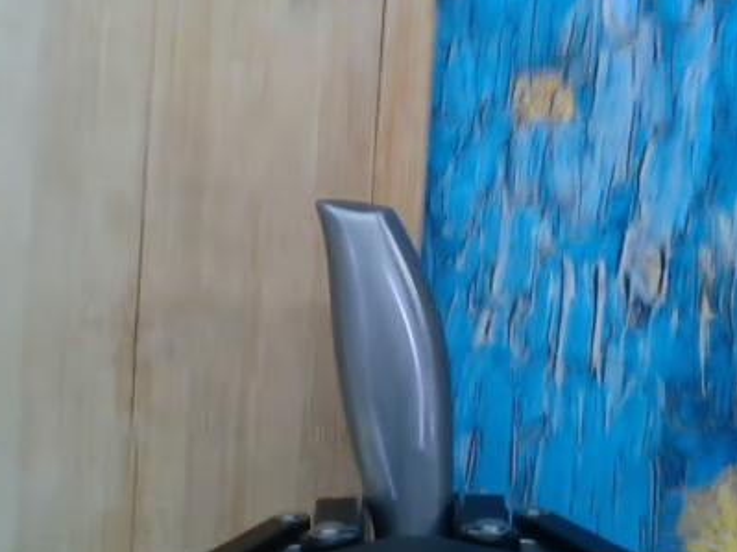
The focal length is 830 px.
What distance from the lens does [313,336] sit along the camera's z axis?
297mm

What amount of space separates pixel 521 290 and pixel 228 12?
0.144 m

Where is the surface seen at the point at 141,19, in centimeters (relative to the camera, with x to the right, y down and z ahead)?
(-7.9, -8.9, 29.8)

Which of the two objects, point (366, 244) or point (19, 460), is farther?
point (19, 460)

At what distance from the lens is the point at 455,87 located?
0.305 meters

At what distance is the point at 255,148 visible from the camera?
0.971 feet

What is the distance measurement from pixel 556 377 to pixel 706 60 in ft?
0.420

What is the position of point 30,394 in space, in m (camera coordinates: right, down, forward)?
(-0.119, 0.042, 0.305)

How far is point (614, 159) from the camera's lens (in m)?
0.298

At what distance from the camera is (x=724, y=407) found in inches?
11.76

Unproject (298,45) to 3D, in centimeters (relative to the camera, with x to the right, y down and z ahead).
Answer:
(-2.4, -8.0, 29.4)

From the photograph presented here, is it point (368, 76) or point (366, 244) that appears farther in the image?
point (368, 76)

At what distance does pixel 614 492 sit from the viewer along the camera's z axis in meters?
0.305

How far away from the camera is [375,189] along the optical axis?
293mm

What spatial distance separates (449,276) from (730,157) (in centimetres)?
11.1

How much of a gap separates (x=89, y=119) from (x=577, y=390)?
20.0 centimetres

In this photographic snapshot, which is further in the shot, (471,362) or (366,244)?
(471,362)

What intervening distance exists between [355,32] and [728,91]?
5.38 inches

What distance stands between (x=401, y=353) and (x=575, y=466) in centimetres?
16.8

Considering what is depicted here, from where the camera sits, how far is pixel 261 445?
299mm

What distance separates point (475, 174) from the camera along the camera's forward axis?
0.305 m
